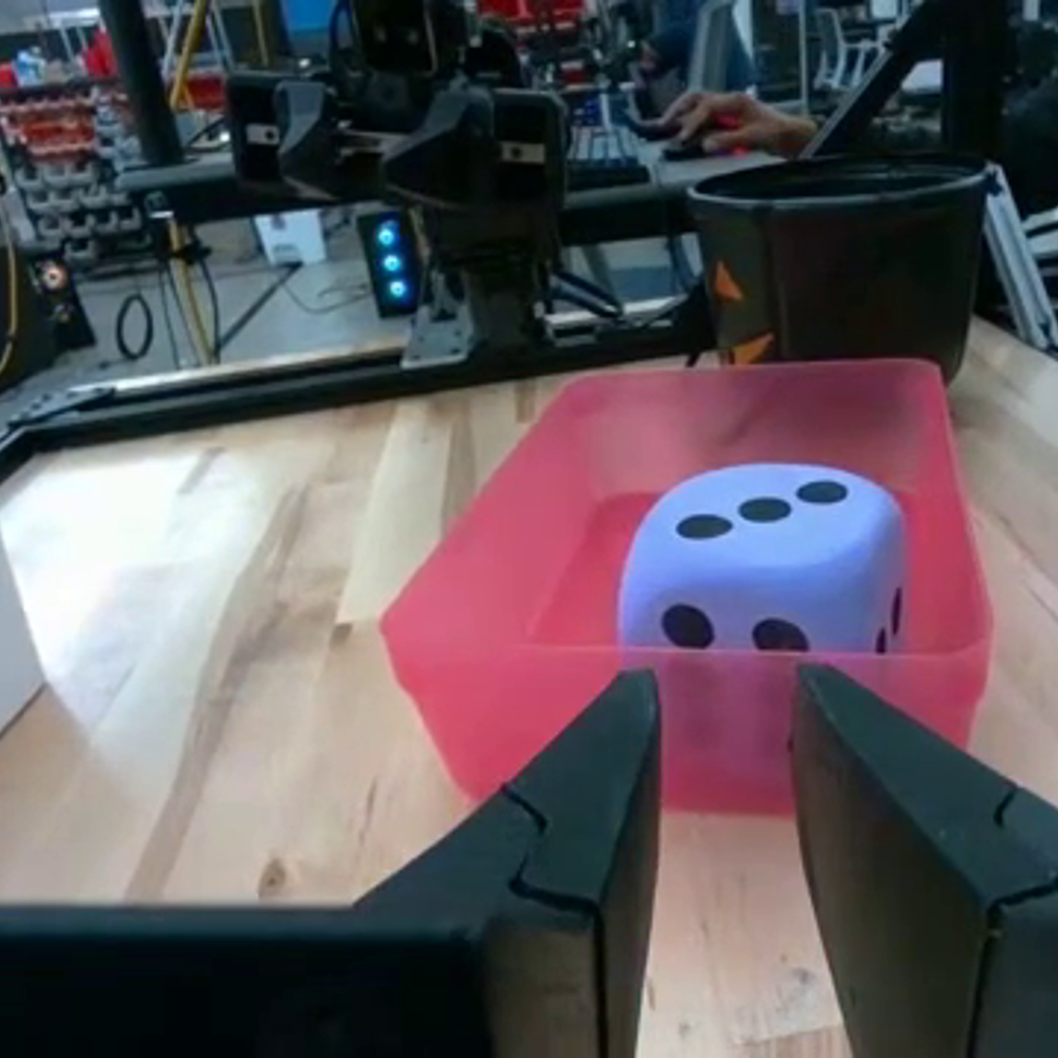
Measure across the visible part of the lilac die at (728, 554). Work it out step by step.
Actual size ≈ 8.5 cm
Endpoints: (631, 551), (905, 560)
Size in the image = √((905 - 631)² + (560 - 551)²) = 274 px
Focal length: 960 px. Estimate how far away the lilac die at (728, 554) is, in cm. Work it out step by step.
Depth = focal length × actual size / size in the image = 960 × 8.5 / 274 = 29.8 cm
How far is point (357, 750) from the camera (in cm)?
35.5
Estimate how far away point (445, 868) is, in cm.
6.2
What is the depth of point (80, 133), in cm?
439.2
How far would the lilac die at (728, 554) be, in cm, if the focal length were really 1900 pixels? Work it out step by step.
Depth = focal length × actual size / size in the image = 1900 × 8.5 / 274 = 58.9 cm
